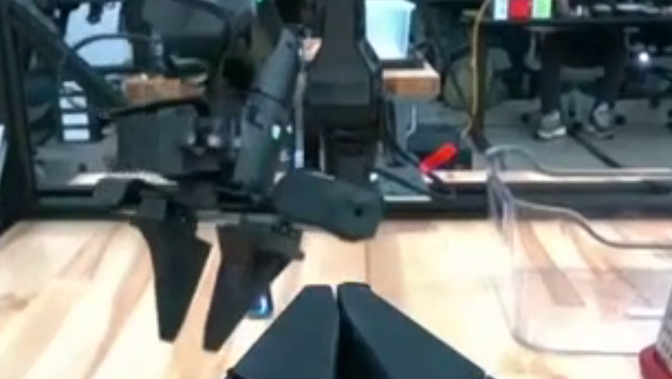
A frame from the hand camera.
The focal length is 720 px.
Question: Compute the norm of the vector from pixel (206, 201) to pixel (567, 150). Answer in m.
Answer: 3.334 m

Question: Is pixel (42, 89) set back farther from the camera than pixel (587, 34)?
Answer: no

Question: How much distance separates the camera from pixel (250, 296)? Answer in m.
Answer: 0.425 m

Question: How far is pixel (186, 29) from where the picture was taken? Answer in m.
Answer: 0.379 m

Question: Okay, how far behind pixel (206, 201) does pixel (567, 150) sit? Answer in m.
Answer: 3.111 m

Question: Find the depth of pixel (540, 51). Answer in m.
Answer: 3.792 m

